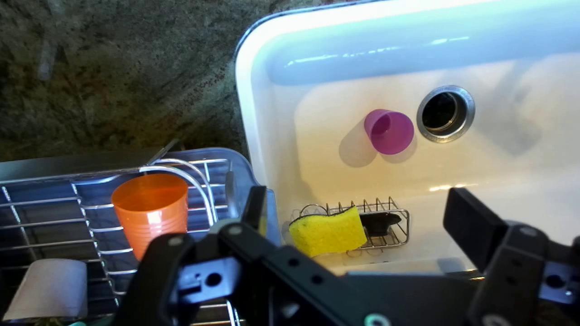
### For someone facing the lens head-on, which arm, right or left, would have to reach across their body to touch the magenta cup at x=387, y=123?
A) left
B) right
B

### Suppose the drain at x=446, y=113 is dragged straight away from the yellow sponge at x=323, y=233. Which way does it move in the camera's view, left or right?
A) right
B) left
A

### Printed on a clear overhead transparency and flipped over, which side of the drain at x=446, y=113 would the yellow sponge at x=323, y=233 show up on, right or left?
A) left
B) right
B

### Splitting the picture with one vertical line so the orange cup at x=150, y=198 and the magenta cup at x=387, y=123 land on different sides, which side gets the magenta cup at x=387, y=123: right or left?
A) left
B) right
B

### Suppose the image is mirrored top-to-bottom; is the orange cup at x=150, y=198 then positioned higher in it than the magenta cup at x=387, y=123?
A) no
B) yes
B

